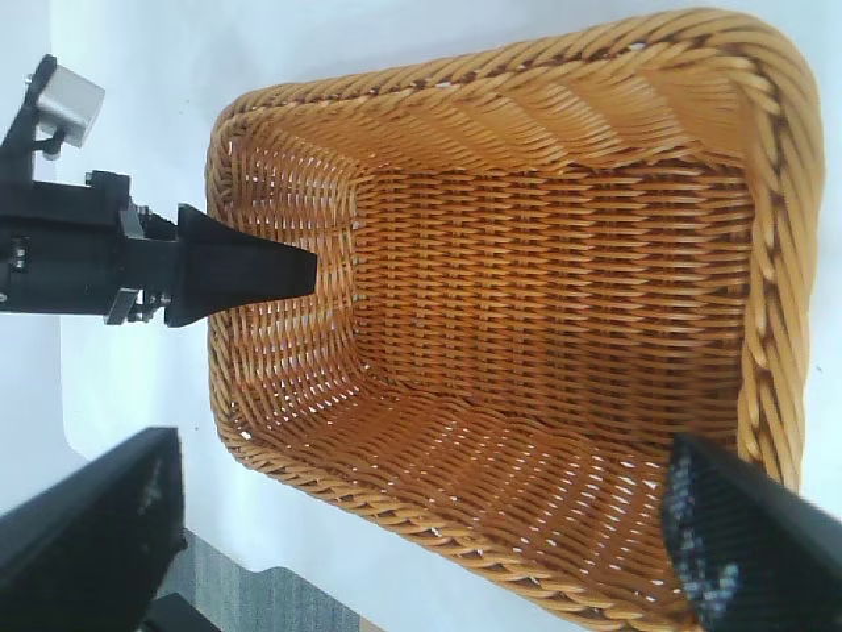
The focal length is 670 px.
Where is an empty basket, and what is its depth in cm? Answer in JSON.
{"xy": [776, 263], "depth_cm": 17.4}
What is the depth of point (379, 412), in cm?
35.4
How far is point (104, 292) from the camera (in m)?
0.26
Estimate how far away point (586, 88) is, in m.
0.22
